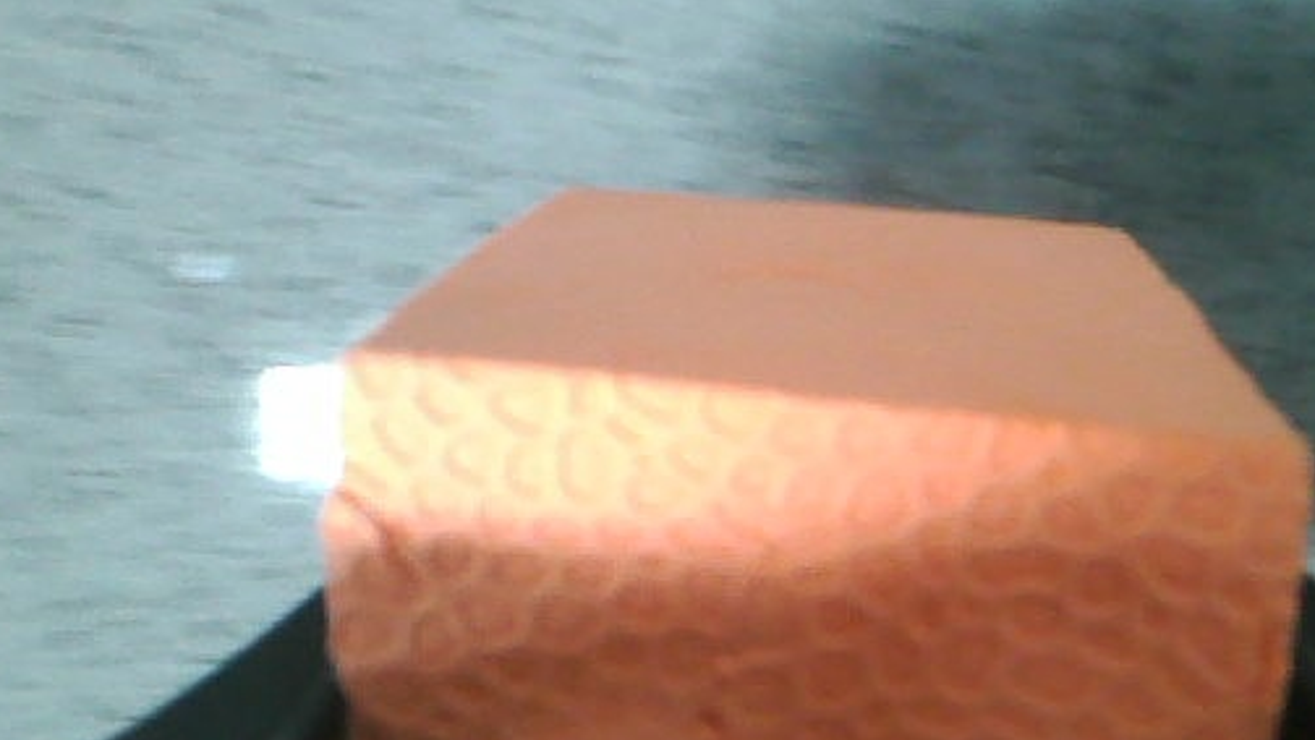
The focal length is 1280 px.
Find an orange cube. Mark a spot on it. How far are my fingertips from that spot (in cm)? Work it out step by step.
Where the fingertips would meet: at (829, 568), depth ≈ 11.7 cm
Orange cube: at (822, 505), depth ≈ 8.0 cm
Forward = object depth − fingertip depth = 8.0 − 11.7 = -3.7 cm
Right of the fingertips ≈ -0.1 cm
Down from the fingertips ≈ -1.4 cm
Distance = √(forward² + right² + down²) = √((-3.7)² + (-0.1)² + (-1.4)²) = 4.0 cm
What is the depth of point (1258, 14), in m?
0.169
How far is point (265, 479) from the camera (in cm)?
19.8
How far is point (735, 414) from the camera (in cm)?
8.0
